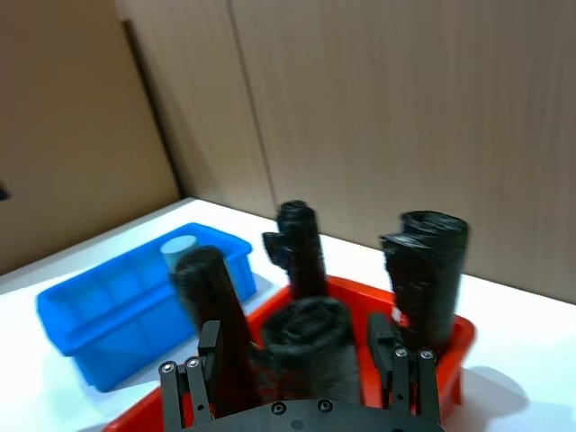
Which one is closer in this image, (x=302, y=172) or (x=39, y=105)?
(x=302, y=172)

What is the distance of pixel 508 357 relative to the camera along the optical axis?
12.71 inches

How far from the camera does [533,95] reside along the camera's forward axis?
1.036 feet

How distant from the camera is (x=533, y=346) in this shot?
1.075 feet

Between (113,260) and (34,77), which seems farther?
(34,77)

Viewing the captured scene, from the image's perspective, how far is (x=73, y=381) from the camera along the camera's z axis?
0.405 meters

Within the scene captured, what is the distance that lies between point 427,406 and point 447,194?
0.342 meters

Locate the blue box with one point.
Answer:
(100, 328)

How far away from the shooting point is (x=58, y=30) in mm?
728

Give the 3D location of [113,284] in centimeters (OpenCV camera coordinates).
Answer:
(-25.3, 10.0, 51.7)

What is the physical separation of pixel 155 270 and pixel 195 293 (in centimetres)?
34.7

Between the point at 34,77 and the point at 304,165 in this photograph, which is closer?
the point at 304,165

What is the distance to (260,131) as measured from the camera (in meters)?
0.630

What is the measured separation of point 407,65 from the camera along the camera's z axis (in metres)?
0.388

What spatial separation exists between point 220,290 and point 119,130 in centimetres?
73.8

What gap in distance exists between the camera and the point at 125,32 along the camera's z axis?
817 mm

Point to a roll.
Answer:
[310,346]

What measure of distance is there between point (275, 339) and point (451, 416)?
0.213 meters

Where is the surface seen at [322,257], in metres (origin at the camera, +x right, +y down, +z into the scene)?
(0.033, 0.038, 0.322)
